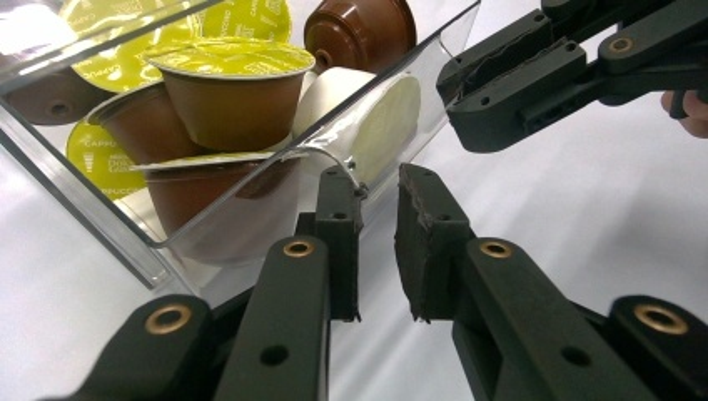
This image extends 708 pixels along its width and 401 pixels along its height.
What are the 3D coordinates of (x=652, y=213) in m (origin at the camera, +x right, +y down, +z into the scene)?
(0.178, 0.007, 0.215)

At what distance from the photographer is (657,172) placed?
0.773 feet

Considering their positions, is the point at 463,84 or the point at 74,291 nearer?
the point at 463,84

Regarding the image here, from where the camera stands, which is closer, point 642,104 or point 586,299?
point 586,299

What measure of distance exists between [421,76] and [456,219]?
0.233 feet

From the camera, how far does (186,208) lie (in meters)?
0.097

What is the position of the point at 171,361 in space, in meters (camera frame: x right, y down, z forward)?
(-0.023, 0.020, 0.045)

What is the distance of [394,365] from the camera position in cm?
15.6

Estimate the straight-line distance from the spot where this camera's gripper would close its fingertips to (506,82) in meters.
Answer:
0.052

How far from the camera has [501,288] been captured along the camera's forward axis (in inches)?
2.09

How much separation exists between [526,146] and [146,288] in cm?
24.0

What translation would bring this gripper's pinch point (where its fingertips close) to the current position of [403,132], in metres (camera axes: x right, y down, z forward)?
(0.012, -0.019, 0.017)

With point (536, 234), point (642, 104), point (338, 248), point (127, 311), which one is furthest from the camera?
point (642, 104)

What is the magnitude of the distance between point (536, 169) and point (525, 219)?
0.143ft

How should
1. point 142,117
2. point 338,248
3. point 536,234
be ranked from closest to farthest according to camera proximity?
point 338,248, point 142,117, point 536,234

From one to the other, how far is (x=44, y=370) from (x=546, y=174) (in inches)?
10.84

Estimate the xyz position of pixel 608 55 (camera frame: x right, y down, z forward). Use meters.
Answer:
(0.070, -0.040, 0.099)

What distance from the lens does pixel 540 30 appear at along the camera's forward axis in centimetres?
12.0

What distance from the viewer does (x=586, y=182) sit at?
0.227m

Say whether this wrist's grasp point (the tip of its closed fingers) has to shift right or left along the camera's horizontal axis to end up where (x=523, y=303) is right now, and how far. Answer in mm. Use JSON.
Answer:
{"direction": "right", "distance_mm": 19}

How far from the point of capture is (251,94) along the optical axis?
0.099 metres

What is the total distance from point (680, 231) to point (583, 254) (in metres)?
0.067

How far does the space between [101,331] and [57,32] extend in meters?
0.122

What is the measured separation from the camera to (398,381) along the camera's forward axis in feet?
0.498

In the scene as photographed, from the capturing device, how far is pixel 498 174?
0.226m

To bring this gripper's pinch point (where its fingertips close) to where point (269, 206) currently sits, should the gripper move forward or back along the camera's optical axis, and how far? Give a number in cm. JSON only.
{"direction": "back", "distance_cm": 2.0}

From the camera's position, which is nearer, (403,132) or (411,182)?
(411,182)
